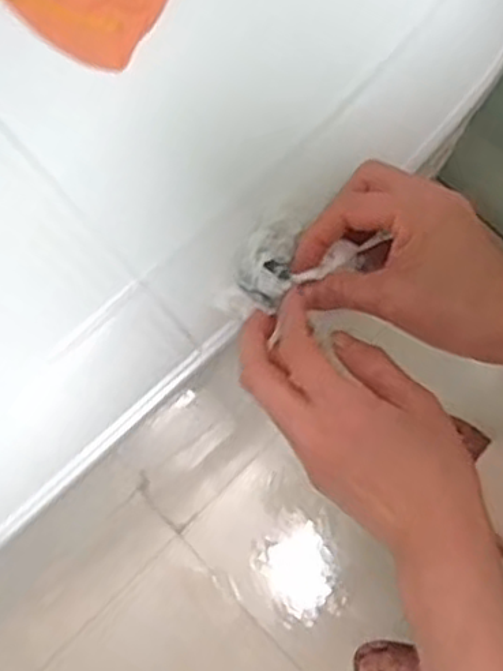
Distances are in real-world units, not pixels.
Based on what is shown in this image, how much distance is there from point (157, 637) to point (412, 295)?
902mm

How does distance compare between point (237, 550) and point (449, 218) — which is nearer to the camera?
point (449, 218)

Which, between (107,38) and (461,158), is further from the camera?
(461,158)

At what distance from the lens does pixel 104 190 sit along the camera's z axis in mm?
443

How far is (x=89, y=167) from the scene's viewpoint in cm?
44.5

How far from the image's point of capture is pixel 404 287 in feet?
1.328

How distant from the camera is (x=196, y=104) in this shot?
45.1cm

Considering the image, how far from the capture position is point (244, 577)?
3.884 ft

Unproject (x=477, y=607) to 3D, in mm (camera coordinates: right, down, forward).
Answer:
(93, 111, 352)

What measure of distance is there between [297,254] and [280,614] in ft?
2.798

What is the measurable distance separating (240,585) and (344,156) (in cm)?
85.0

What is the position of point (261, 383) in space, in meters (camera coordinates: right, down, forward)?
(0.005, 0.022, 0.402)

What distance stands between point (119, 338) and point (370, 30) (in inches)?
8.75

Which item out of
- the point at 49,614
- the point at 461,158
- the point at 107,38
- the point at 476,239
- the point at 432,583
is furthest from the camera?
the point at 49,614

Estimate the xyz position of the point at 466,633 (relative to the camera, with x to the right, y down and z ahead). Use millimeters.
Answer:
(86, 118, 345)

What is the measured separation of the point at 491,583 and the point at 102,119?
11.68 inches

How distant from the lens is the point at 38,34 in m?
0.449

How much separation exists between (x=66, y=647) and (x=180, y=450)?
0.290 meters

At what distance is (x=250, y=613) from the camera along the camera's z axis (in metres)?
1.179

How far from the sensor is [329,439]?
386 millimetres

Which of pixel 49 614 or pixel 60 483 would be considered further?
pixel 49 614

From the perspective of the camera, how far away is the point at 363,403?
0.378 metres

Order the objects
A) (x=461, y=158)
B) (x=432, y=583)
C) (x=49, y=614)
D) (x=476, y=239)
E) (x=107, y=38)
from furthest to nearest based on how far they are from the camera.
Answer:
1. (x=49, y=614)
2. (x=461, y=158)
3. (x=107, y=38)
4. (x=476, y=239)
5. (x=432, y=583)
